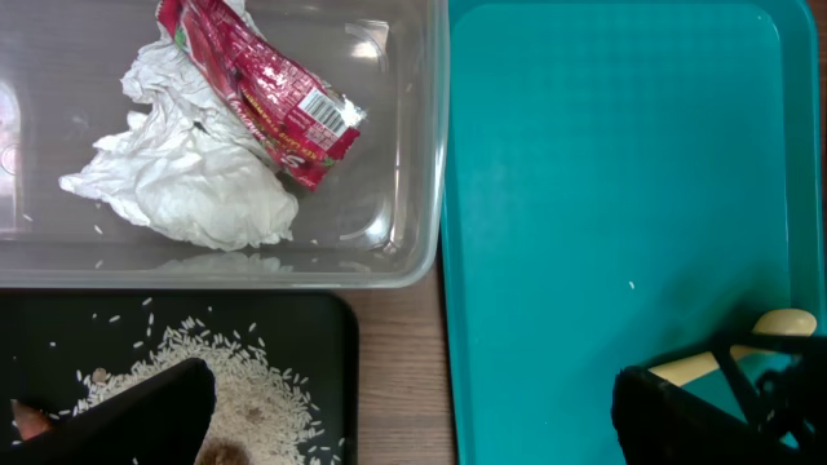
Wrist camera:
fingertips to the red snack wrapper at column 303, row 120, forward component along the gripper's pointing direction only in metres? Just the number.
0.195
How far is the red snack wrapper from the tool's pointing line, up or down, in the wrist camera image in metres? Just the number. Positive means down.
-0.021
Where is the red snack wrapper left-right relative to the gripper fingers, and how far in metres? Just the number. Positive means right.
-0.070
